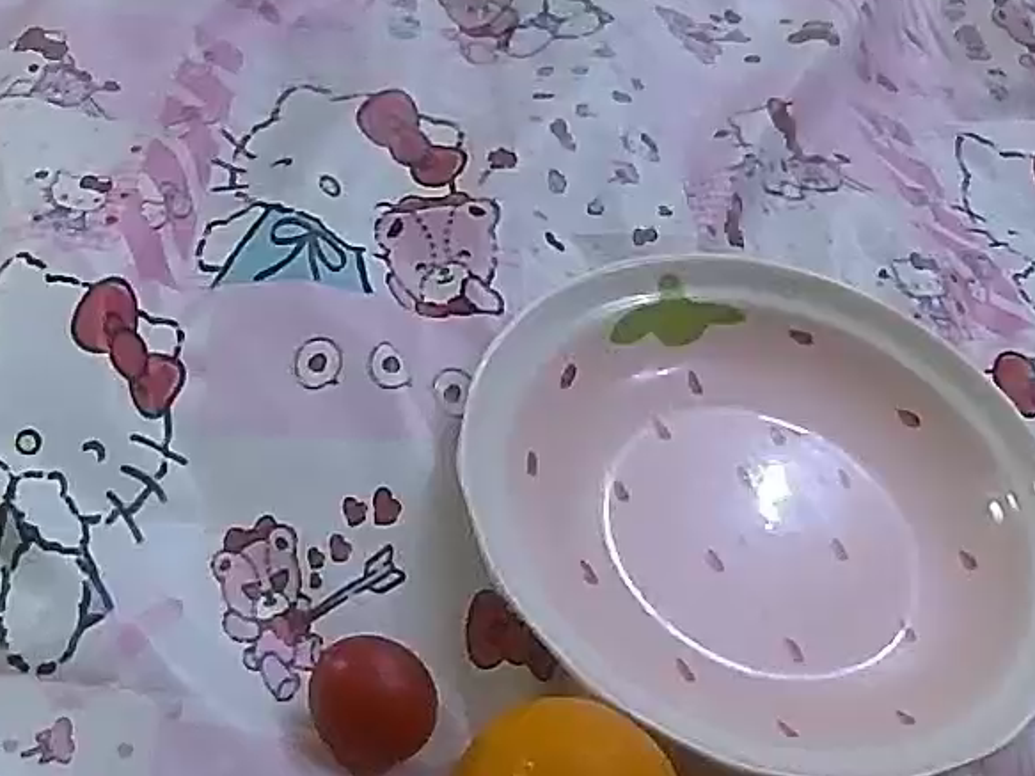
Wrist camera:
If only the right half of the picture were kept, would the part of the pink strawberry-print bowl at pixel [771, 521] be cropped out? no
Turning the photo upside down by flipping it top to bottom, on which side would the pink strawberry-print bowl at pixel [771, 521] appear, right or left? right
